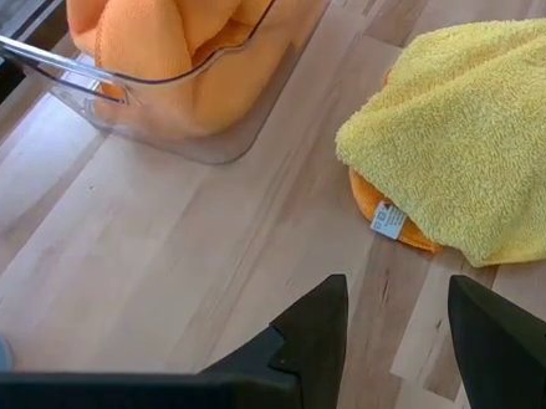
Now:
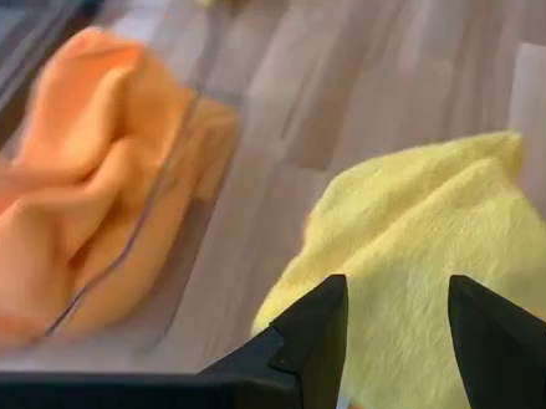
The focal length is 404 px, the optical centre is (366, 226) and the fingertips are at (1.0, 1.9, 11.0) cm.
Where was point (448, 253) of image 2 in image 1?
[518, 94]
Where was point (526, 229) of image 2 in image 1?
out of view
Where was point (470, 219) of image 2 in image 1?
[540, 74]
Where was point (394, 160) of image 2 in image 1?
[475, 27]
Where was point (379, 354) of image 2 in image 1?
[442, 171]
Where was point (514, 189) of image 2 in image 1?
out of view
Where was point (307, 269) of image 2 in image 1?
[388, 100]
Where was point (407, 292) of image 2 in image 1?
[479, 119]
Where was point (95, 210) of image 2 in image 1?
[219, 11]
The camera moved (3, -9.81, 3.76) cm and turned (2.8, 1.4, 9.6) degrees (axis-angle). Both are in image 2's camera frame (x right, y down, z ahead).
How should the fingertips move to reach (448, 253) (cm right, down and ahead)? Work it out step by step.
Same point in image 1: (518, 94)
Lens distortion: small
Without the rotation = (518, 94) rotated by (-2.8, -1.4, -9.6) degrees = (483, 94)
Disparity in y = 94 - 253 = -159 px
Pixels from centre = 94 - 226 = -132 px
Depth = (focal length * move down - pixels from centre * move ahead) / disparity = (404 * (-9.81) - (-132) * 3.76) / (-159) = (-3963.24 - (-496.32)) / (-159) = -3466.92 / (-159) = 21.8 cm
Right of the camera = (x - centre x) * depth / focal length = (448 - 366) * 21.8 / 404 = 4.4 cm
Down from the camera = (y - centre y) * depth / focal length = (253 - 226) * 21.8 / 404 = 1.5 cm
Offset = (right, down, depth) - fingertips = (4.4, 1.5, 21.8) - (1.0, 1.9, 11.0) = (3.4, -0.4, 10.8) cm
Between the fingers? no
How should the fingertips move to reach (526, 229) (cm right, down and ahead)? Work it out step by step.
Same point in image 1: out of view, so can't triangulate
Depth: about 22.8 cm
Right of the camera = (x - centre x) * depth / focal length = (526 - 366) * 22.8 / 404 = 9.0 cm
Down from the camera = (y - centre y) * depth / focal length = (229 - 226) * 22.8 / 404 = 0.2 cm
Offset = (right, down, depth) - fingertips = (9.0, 0.2, 22.8) - (1.0, 1.9, 11.0) = (8.0, -1.7, 11.8) cm
Between the fingers? no
